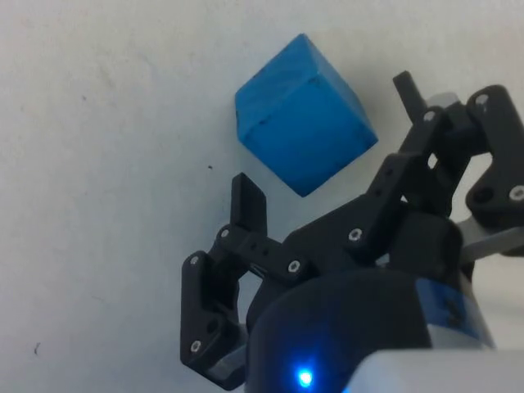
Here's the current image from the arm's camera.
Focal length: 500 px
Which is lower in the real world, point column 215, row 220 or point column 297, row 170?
point column 215, row 220
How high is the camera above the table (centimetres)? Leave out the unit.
25.4
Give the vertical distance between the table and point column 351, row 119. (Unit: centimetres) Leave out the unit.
4.8
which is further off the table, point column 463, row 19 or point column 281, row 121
point column 281, row 121
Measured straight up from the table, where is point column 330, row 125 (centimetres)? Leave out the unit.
4.9
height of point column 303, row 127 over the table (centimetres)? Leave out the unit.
4.9
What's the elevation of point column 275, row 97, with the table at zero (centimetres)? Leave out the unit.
4.0
